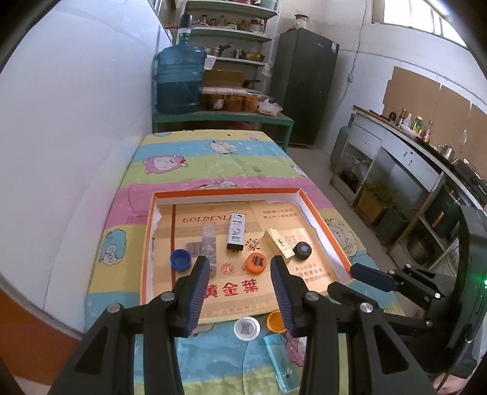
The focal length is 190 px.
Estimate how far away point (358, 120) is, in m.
1.111
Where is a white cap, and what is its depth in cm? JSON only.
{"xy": [246, 328], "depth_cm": 19.4}
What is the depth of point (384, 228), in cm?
104.6
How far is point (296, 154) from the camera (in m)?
1.971
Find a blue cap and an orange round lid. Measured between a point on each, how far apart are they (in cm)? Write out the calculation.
Blue cap: pixel (180, 258), depth ≈ 24.8 cm
Orange round lid: pixel (256, 262), depth ≈ 26.0 cm
Gap in the image plane ≈ 10.7 cm
Depth gap = 26.0 - 24.8 = 1.2 cm
Distance = √(gap in the image plane² + depth gap²) = √(10.7² + 1.2²) = 10.8 cm
